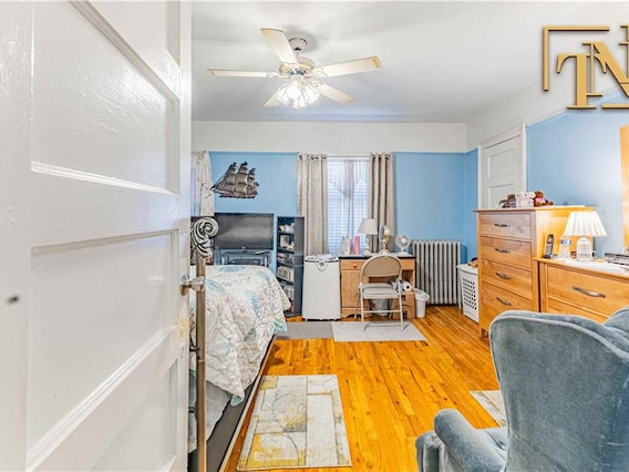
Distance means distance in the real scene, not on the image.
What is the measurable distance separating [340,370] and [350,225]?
2.35 meters

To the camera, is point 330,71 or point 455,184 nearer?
point 330,71

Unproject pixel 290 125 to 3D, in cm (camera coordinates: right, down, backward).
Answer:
(-32, -151, -464)

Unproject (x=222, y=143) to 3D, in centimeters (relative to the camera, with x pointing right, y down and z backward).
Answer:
(-127, -127, -466)

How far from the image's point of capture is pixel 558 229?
259 centimetres

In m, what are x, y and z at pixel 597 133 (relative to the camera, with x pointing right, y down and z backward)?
(2.13, -0.77, -2.48)

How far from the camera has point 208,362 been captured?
1.44m

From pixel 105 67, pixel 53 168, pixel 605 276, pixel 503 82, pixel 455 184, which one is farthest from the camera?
pixel 455 184

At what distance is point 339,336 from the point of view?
139 inches

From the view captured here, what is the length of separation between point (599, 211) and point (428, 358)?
176cm

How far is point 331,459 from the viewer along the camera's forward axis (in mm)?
1689

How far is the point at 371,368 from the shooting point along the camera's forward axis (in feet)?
8.95

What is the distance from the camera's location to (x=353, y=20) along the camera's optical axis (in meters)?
2.20

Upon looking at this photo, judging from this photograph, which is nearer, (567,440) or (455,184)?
(567,440)

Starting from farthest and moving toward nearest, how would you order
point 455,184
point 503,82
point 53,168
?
point 455,184 > point 503,82 > point 53,168

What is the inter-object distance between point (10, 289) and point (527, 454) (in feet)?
3.15

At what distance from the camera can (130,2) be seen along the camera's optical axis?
1.90 feet

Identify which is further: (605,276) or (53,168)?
(605,276)

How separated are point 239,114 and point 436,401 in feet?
12.5

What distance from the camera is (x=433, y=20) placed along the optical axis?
2.21 m

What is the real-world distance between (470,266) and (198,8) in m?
3.75

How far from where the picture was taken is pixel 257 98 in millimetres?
3709

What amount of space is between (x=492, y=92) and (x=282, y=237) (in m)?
2.94
